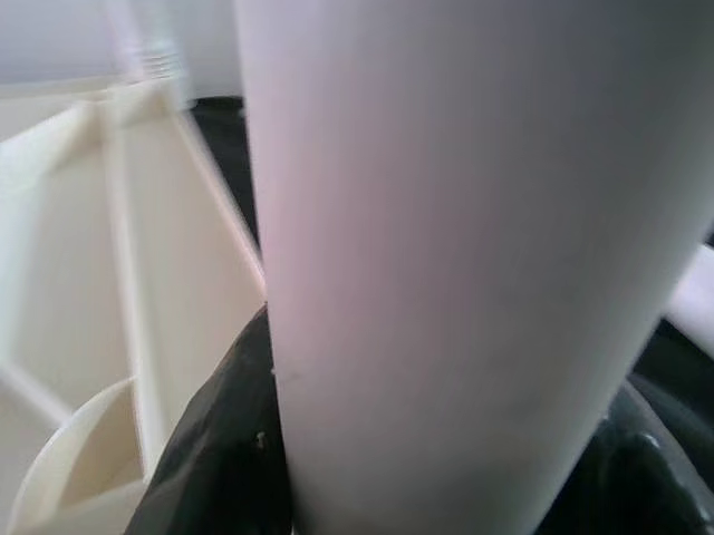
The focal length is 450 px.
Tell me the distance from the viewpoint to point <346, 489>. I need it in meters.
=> From the lens, point <346, 489> is about 0.057 meters away.
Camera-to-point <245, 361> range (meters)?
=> Along the camera's viewing axis, point <245, 361> is 0.065 meters out.
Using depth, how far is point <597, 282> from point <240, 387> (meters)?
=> distance from point <597, 282> to point <240, 387> is roughly 0.047 meters
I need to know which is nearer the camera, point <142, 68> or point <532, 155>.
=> Checking point <142, 68> against point <532, 155>, the one with less depth is point <532, 155>.
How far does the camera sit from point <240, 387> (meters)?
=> By my estimate, point <240, 387> is 0.062 meters from the camera.
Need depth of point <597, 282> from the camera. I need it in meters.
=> From the lens, point <597, 282> is about 0.048 meters away.
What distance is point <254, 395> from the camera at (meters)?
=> From where the picture was taken, point <254, 395> is about 0.061 meters away.
